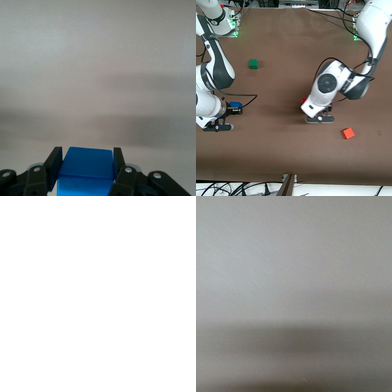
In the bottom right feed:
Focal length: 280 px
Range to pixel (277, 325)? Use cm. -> From where the picture was taken, pixel (277, 325) is about 29.4cm away.
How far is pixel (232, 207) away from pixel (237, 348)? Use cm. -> In the real scene, pixel (232, 207) and pixel (237, 348) are separated by 14.7cm, point to point.
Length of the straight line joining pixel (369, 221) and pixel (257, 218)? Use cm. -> The distance of pixel (369, 221) from pixel (257, 218) is about 11.7cm.
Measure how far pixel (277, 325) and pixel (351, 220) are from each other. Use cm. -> The straight-line distance between pixel (277, 325) and pixel (351, 220) is 13.4cm.
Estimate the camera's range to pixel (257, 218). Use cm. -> Measured from the camera, pixel (257, 218) is 29.0cm away.
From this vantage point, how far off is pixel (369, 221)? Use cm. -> The depth of pixel (369, 221) is 30.3cm.
